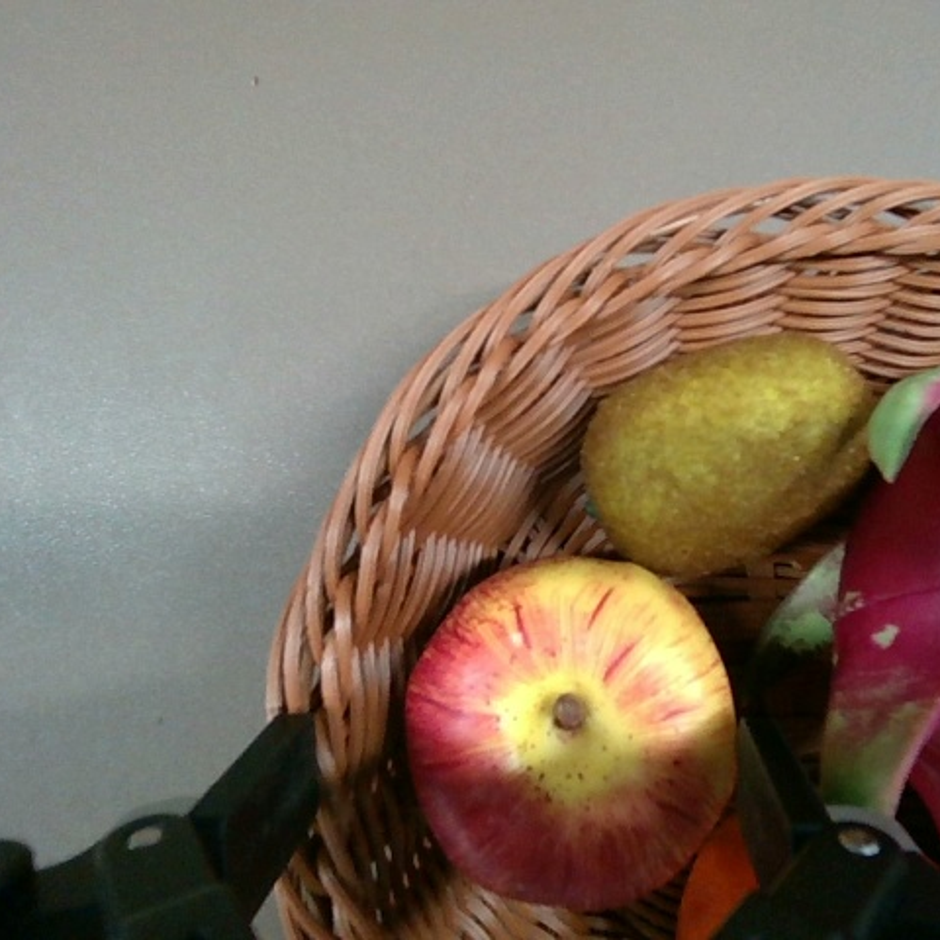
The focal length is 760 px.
Prompt: Would an arrow drawn from the gripper pointing toward the brownish-green pear aim to the right or left?
Response: right

Prompt: If the camera pans steadily, which direction, right or left, keeps the brownish-green pear in view the longest?
Response: right

